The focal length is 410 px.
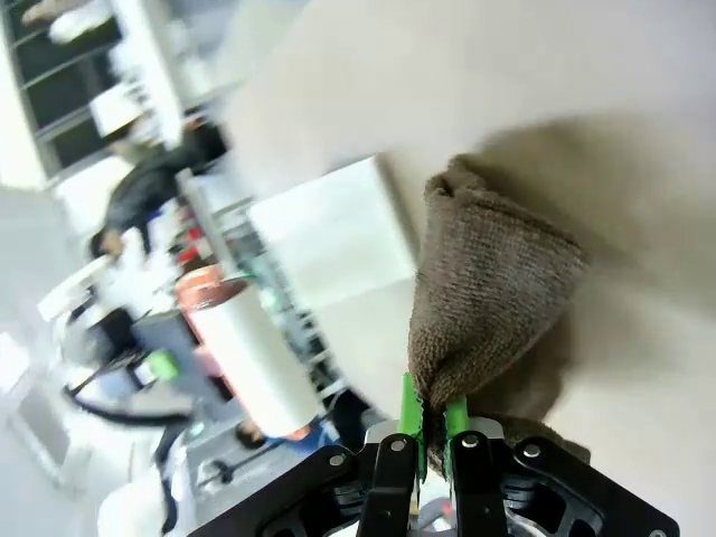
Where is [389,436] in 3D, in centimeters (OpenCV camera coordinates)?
(1.1, 4.5, 11.2)

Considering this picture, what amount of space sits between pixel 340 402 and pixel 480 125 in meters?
2.298

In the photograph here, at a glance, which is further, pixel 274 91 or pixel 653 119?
pixel 274 91

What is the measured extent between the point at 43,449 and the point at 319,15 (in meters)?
2.863

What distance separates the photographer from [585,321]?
0.669ft

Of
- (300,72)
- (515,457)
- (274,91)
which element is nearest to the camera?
(515,457)

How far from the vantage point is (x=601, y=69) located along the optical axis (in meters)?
0.126

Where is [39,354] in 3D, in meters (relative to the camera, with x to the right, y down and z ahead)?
(-2.456, 0.578, 2.522)

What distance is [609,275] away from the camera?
6.90 inches

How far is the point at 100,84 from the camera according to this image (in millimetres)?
4021

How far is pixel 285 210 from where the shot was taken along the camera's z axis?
12.92 inches

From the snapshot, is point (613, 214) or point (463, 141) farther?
point (463, 141)

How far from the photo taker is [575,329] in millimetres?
213

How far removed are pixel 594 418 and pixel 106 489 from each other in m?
3.304

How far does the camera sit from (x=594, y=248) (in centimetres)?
17.5

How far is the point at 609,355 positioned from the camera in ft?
0.648

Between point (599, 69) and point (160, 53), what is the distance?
1551 mm

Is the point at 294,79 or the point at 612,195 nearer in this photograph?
the point at 612,195

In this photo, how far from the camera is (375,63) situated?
247mm

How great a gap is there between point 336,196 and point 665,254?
23.0cm

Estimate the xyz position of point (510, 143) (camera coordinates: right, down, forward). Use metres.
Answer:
(0.082, -0.070, 0.191)

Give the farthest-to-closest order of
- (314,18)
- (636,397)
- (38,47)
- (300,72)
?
(38,47)
(300,72)
(314,18)
(636,397)

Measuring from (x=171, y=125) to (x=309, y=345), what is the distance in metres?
1.333
